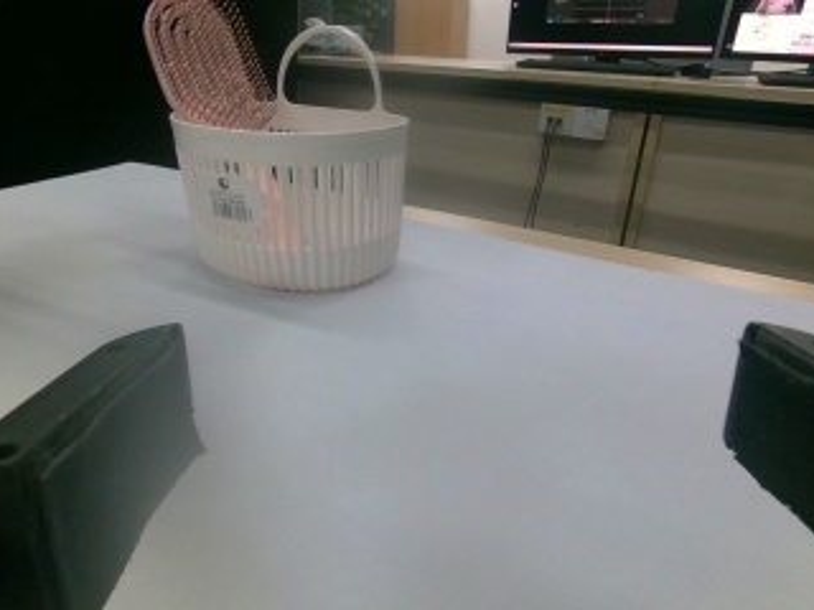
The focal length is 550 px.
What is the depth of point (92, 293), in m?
0.349
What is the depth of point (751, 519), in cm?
19.9
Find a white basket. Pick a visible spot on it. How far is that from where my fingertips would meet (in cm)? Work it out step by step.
Where the fingertips would meet: pixel (452, 335), depth ≈ 11.2 cm
White basket: pixel (291, 184), depth ≈ 31.8 cm
Ahead = object depth - fingertip depth = 31.8 - 11.2 = 20.6 cm
Right of the fingertips ≈ -7.6 cm
Down from the fingertips ≈ -7.5 cm
Distance = sqrt(ahead^2 + right^2 + down^2) = sqrt(20.6^2 + (-7.6)^2 + (-7.5)^2) = 23.2 cm
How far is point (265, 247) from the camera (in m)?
0.337
